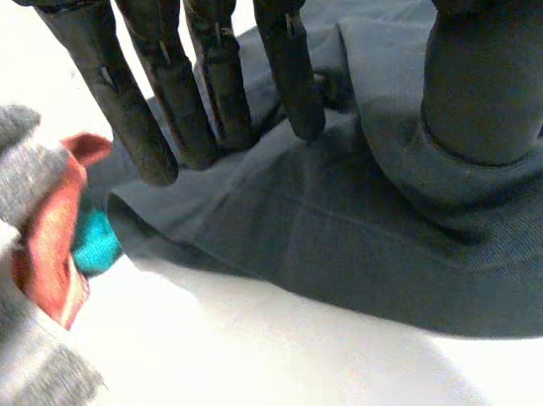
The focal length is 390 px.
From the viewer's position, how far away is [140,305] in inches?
10.23

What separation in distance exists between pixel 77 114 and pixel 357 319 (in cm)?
54.7

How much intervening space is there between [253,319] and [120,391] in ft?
0.277

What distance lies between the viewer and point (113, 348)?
0.241m

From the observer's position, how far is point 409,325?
19.0 cm

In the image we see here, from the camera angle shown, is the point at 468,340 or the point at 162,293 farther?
the point at 162,293

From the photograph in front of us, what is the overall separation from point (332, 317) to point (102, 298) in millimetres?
165

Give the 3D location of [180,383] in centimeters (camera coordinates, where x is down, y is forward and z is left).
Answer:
(9.9, 21.2, 5.0)

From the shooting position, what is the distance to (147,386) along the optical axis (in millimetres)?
216

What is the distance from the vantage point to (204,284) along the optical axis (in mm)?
258

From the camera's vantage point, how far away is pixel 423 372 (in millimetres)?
182

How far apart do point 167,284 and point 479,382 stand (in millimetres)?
192

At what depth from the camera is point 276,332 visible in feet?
0.718

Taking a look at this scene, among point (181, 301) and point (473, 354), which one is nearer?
point (473, 354)

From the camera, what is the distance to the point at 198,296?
252 millimetres

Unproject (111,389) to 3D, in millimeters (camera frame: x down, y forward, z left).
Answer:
(107, 220, 91)

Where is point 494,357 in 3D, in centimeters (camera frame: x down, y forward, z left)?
(7.2, 17.8, -10.3)

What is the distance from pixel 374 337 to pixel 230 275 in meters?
0.101

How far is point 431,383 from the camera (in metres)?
0.178

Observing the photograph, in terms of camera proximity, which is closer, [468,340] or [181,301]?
[468,340]
